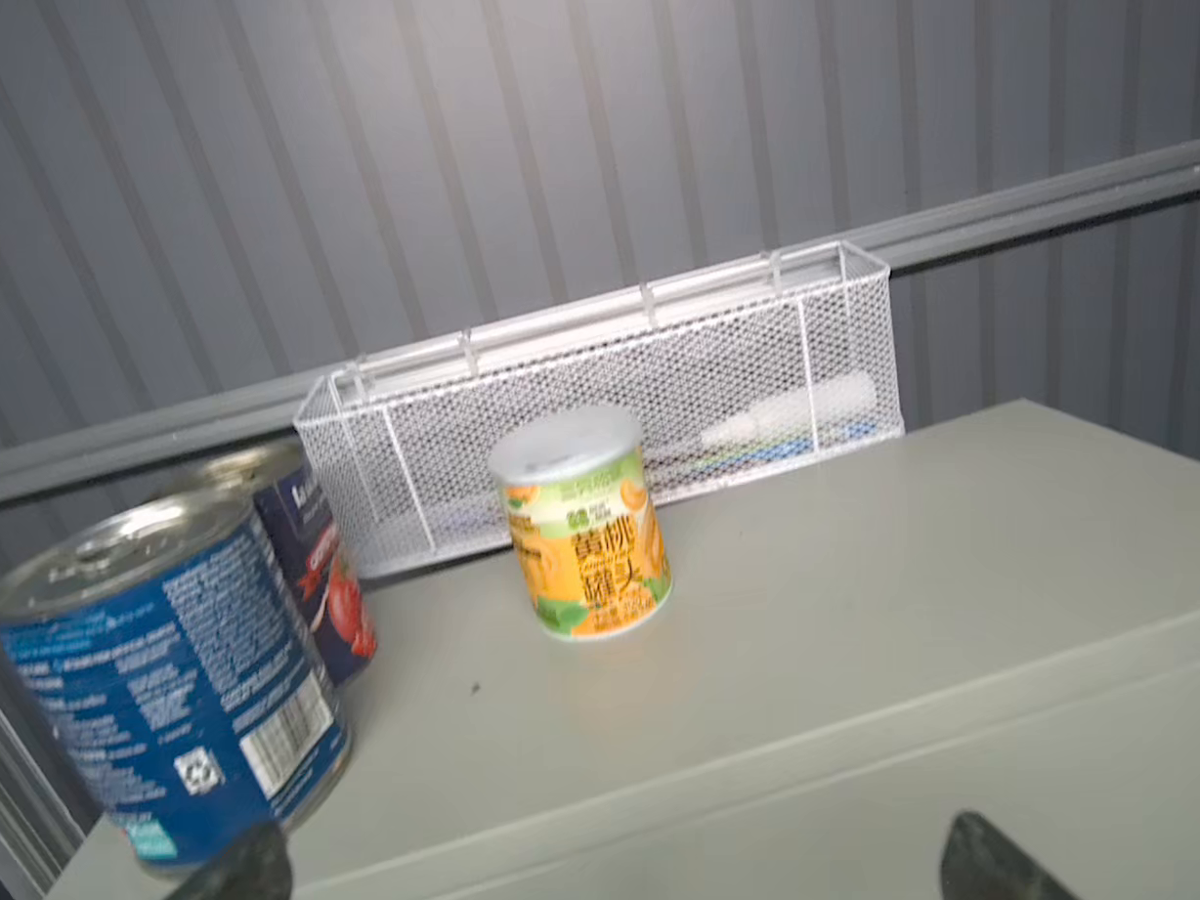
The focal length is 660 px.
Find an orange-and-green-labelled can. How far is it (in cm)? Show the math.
Pixel: (568, 462)
Edges: (513, 539), (653, 509)
Size in the image = sqrt((653 - 513)^2 + (539 - 509)^2) = 143 px
True size ≈ 6.8 cm
Depth = focal length * true size / size in the image = 660 * 6.8 / 143 = 31.4 cm
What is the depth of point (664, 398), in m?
0.418
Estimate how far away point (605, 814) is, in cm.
23.4
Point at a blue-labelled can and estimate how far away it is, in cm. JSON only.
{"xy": [150, 633], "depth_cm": 21.3}
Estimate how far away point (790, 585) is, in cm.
31.5
